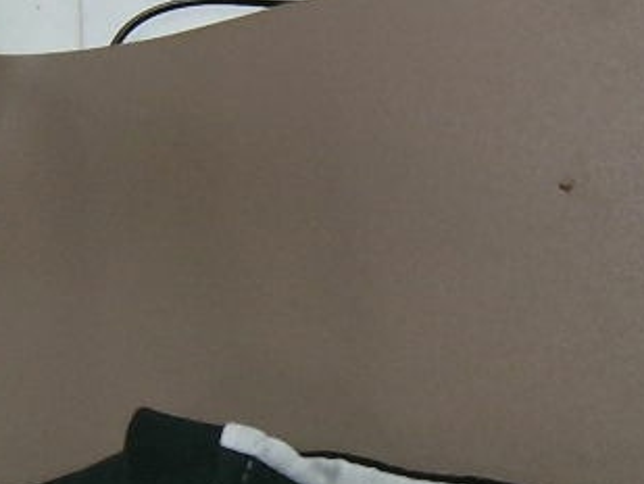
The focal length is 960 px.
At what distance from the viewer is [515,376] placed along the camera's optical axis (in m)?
0.216

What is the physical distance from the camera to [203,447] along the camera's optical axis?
0.217m

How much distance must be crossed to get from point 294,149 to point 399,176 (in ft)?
0.099

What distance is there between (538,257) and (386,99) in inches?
2.47

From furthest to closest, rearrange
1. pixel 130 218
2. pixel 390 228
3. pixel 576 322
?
1. pixel 130 218
2. pixel 390 228
3. pixel 576 322

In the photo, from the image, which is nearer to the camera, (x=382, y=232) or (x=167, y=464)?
(x=167, y=464)

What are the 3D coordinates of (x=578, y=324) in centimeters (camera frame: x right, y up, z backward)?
(5.9, -1.9, -21.8)

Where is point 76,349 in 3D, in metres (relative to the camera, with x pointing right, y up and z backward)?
(-0.061, -0.027, -0.249)

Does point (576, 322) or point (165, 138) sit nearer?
point (576, 322)

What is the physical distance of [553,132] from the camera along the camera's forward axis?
0.791 feet

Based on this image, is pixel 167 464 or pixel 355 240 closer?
pixel 167 464

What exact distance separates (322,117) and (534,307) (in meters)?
0.080

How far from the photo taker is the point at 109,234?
0.262 m

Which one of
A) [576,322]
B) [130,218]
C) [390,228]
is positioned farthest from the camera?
[130,218]

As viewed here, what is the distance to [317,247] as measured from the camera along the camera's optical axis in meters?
0.244

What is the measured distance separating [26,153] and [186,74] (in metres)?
0.049

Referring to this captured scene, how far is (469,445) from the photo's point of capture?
0.698ft

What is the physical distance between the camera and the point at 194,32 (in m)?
0.284

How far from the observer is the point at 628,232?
0.224 metres

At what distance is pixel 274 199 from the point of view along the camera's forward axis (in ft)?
0.833

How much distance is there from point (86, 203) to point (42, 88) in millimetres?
41

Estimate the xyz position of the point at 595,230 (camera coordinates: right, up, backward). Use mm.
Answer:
(66, 3, -226)

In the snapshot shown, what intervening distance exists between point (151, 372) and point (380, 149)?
0.264ft
